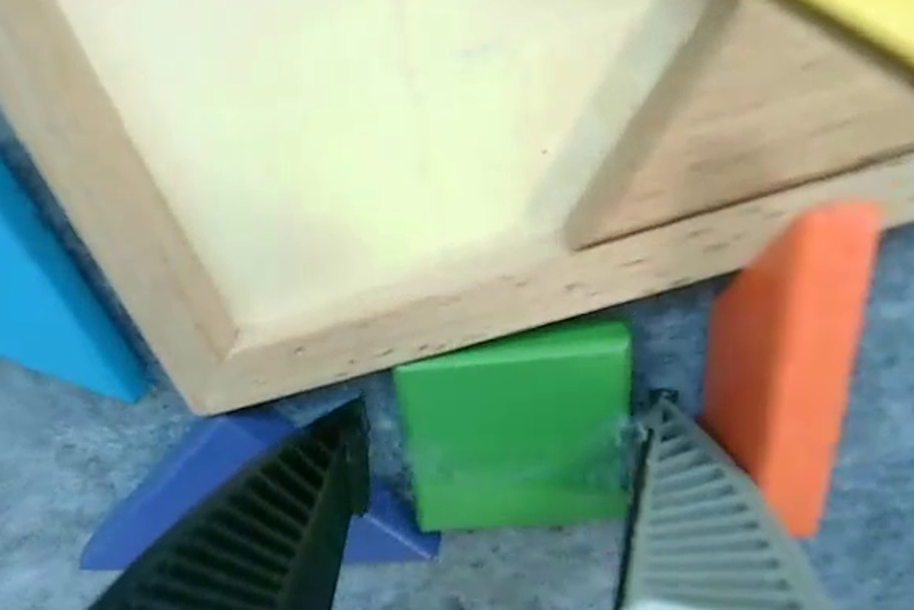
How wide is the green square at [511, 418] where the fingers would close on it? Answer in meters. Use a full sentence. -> For the green square at [511, 418], the width is 0.033 meters.
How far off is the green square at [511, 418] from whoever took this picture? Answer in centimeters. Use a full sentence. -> The green square at [511, 418] sits 10.8 centimeters from the camera.
